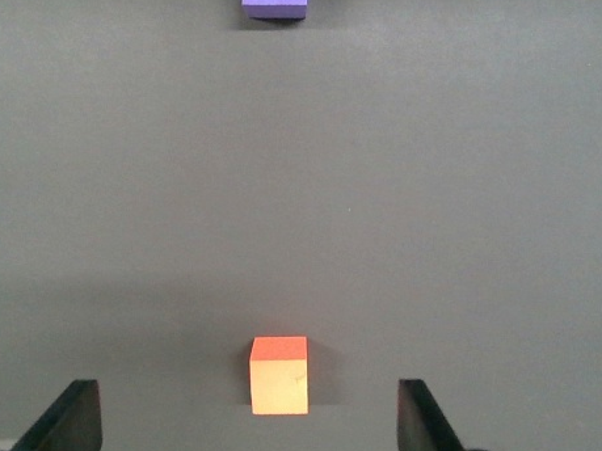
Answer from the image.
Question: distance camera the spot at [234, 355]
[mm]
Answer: approx. 596 mm

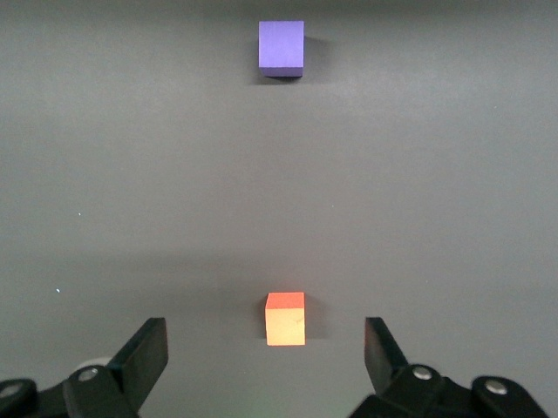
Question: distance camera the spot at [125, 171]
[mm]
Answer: approx. 556 mm

